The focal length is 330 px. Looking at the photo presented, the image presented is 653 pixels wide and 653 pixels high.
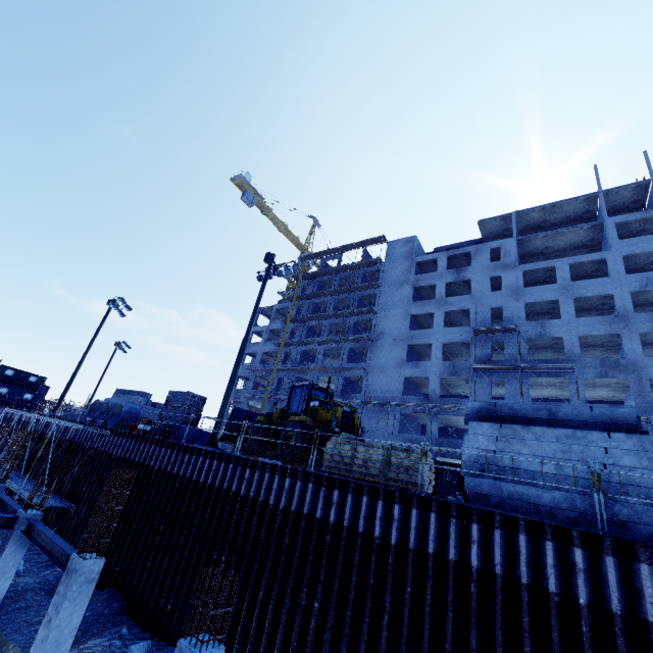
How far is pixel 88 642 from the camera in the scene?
1088 cm

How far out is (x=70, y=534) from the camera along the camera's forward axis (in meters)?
16.9

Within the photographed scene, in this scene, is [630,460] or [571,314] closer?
[630,460]

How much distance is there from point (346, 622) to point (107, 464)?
15882mm

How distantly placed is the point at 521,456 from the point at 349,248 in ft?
148

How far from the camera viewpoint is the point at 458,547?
796 cm

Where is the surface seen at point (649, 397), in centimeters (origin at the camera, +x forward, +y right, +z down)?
(2502, 2474, 543)

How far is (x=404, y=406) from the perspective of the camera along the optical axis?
35.0 m

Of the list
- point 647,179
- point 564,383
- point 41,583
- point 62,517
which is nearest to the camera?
point 41,583

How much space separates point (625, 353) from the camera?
2700cm

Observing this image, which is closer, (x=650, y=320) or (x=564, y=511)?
(x=564, y=511)

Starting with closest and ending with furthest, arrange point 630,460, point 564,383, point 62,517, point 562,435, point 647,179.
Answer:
1. point 630,460
2. point 562,435
3. point 62,517
4. point 564,383
5. point 647,179

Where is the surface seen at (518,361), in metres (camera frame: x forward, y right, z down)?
(29.50, 17.38, 3.18)

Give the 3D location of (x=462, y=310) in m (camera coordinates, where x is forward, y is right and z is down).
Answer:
(37.88, 15.80, -1.83)

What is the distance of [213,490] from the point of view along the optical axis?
13117 millimetres

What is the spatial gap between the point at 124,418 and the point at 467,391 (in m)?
34.4

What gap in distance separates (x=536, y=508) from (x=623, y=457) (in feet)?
7.53

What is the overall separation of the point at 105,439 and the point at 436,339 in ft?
103

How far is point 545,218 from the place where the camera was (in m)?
38.7

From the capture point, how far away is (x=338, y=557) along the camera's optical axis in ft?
30.6

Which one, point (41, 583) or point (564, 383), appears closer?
point (41, 583)

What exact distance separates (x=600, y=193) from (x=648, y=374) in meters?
20.1

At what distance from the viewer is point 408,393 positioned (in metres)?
38.6
